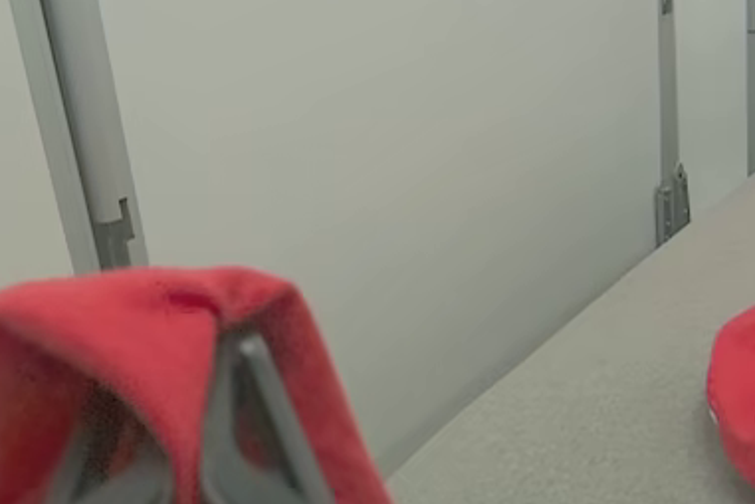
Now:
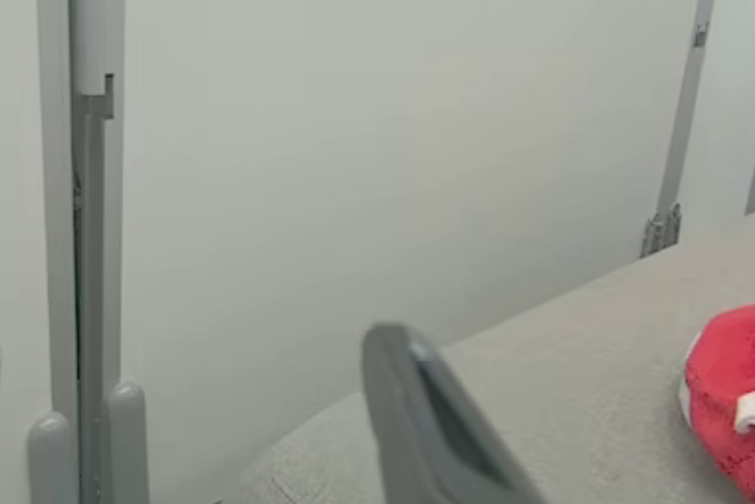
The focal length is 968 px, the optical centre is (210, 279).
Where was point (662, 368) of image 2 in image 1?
[692, 384]
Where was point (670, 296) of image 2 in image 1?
[689, 299]
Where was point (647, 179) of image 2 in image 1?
[646, 152]
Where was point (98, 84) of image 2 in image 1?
[113, 210]
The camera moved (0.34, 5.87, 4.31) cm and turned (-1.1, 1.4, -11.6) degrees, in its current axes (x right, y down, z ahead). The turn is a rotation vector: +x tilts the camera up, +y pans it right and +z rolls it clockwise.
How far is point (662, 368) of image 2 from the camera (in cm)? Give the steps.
Match in image 1: (692, 384)
Lens distortion: small
Without the rotation = (692, 384) rotated by (1.1, -1.4, 11.6) degrees = (633, 455)
Shift in y = 455 - 368 = 87 px
Pixels from centre = 455 - 279 = 176 px
Depth = (focal length * move down - pixels from centre * move ahead) / shift = (968 * 5.87 - 176 * 4.31) / 87 = (5682.16 - 758.56) / 87 = 4923.6 / 87 = 56.6 cm
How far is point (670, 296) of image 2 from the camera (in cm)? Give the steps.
Match in image 1: (689, 299)
Lens distortion: small
Without the rotation = (689, 299) rotated by (1.1, -1.4, 11.6) degrees = (648, 373)
Shift in y = 373 - 296 = 77 px
Pixels from centre = 373 - 279 = 94 px
Depth = (focal length * move down - pixels from centre * move ahead) / shift = (968 * 5.87 - 94 * 4.31) / 77 = (5682.16 - 405.14) / 77 = 5277.02 / 77 = 68.5 cm
